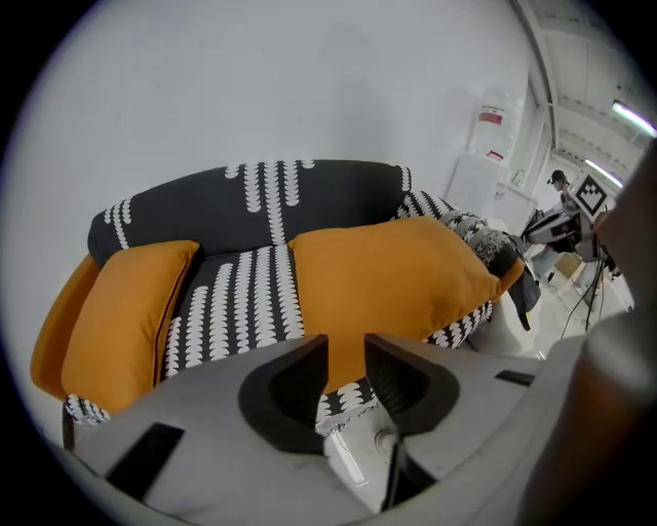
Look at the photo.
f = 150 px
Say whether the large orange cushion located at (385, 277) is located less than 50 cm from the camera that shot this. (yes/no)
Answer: Yes.
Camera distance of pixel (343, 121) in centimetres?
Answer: Approx. 45.8 cm.
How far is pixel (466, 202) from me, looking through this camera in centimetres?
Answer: Approx. 73.6 cm.
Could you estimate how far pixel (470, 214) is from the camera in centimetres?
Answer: Approx. 46.5 cm.
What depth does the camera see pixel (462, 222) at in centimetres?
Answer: Approx. 45.6 cm.
